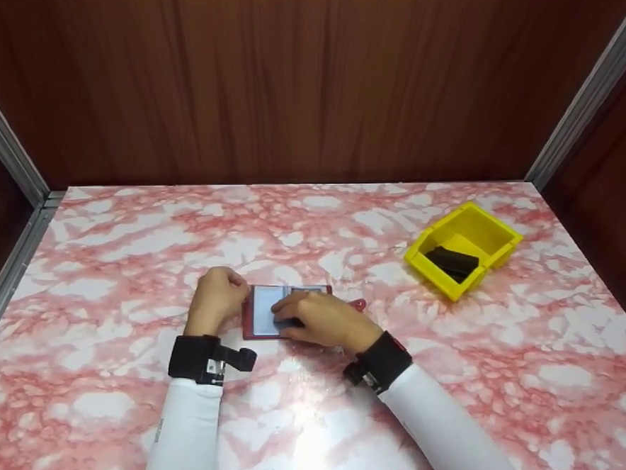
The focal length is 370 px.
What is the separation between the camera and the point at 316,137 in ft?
2.711

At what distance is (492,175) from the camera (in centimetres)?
96.7

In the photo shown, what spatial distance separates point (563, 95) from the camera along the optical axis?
2.695 ft

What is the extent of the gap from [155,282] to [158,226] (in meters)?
0.144

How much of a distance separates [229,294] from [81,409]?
26.6 cm

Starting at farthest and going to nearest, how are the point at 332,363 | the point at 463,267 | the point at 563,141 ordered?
1. the point at 563,141
2. the point at 463,267
3. the point at 332,363

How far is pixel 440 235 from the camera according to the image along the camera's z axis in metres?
0.775

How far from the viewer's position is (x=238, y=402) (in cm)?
54.3

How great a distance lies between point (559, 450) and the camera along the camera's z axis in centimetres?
53.2

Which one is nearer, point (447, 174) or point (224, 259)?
point (224, 259)

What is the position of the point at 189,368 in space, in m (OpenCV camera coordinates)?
(-0.154, 0.166, 0.456)

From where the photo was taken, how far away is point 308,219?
80.6 cm

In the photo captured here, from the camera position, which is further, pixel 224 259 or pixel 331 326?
pixel 224 259

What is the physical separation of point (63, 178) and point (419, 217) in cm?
80.7

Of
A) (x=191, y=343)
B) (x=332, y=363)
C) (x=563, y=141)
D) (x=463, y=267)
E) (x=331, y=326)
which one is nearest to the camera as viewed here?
(x=191, y=343)

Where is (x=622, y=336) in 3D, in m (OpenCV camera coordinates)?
(0.542, 0.178, 0.666)

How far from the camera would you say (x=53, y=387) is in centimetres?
53.7

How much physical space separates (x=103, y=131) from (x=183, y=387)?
23.01 inches

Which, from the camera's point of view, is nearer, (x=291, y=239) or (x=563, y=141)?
(x=291, y=239)

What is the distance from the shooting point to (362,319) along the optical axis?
1.740 ft

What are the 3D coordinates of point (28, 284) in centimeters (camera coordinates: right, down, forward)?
(-50.9, 8.8, 65.0)

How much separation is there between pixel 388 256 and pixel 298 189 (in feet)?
0.866

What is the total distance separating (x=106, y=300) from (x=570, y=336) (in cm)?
81.0
